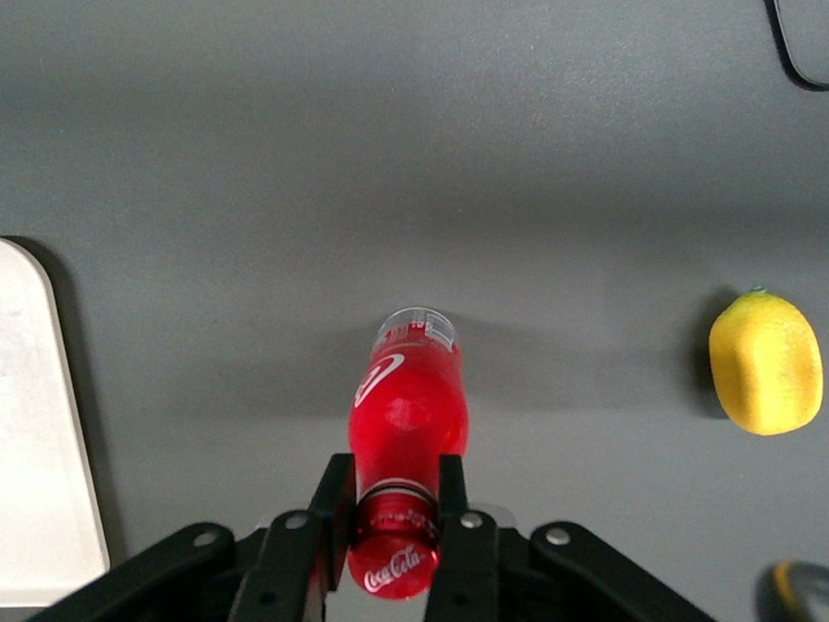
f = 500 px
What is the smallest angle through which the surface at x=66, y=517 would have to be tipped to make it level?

Around 1°

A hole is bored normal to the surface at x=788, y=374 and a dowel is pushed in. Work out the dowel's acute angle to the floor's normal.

Around 5°

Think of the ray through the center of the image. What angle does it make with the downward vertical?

Around 14°

